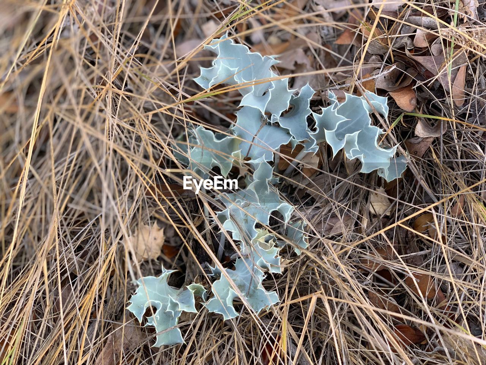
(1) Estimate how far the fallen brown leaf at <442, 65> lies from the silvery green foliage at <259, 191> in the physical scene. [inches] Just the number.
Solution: 7.9
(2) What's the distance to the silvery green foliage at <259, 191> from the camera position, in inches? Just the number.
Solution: 19.2
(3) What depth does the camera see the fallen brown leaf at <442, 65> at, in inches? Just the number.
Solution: 19.3
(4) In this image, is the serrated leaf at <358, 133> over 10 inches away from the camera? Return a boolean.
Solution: true
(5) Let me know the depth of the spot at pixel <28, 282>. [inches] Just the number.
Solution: 19.5
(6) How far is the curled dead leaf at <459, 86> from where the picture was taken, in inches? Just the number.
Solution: 19.7
